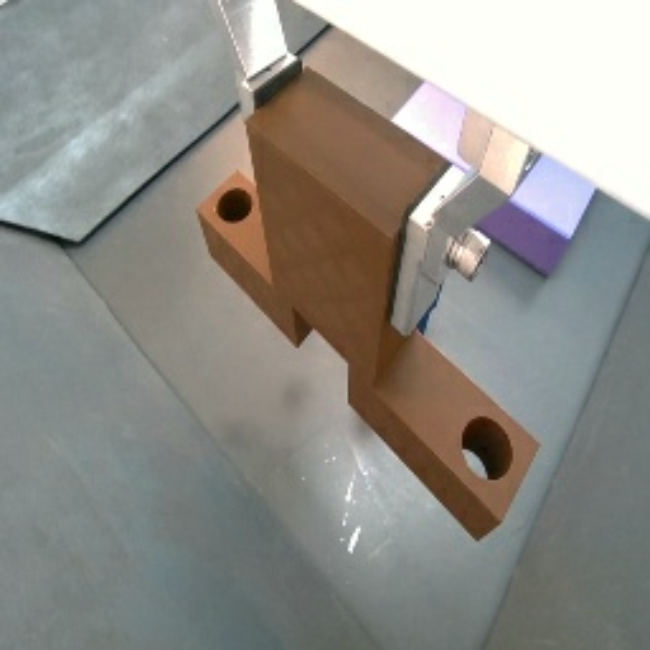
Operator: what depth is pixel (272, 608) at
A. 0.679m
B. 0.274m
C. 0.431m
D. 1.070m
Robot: B
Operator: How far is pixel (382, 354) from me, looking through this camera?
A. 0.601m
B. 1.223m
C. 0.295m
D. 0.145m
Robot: D
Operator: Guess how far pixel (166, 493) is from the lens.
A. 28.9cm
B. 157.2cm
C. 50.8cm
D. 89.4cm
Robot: A
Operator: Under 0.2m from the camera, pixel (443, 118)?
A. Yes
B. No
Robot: B
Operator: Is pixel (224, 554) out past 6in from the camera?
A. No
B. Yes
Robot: B
